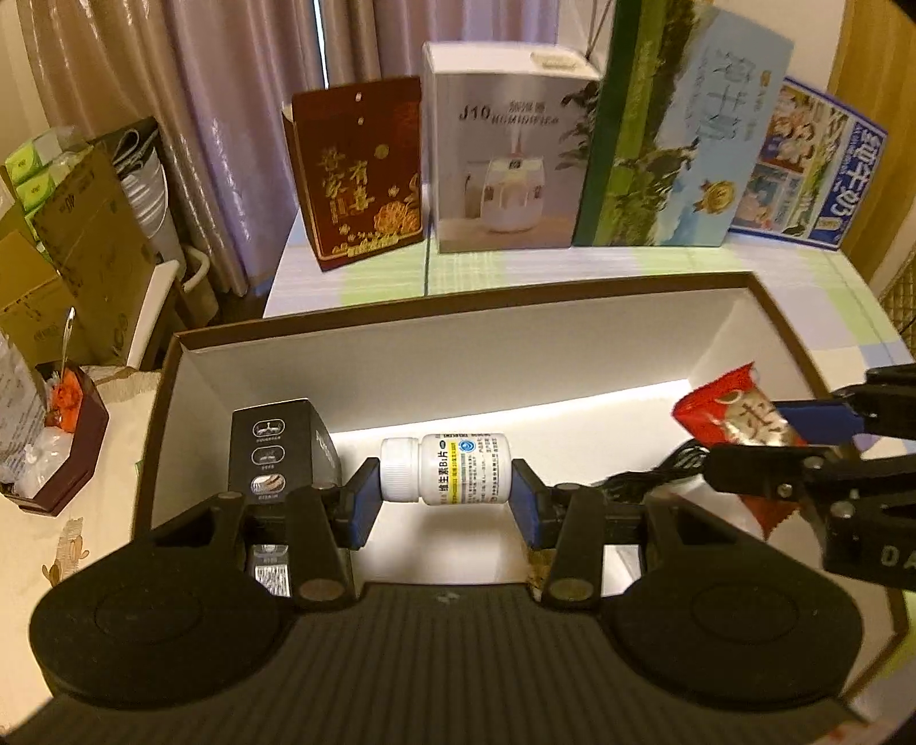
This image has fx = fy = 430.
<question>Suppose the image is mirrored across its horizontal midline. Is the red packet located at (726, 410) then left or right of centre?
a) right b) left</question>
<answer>a</answer>
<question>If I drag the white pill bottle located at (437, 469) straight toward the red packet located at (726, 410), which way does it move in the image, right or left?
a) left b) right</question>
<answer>b</answer>
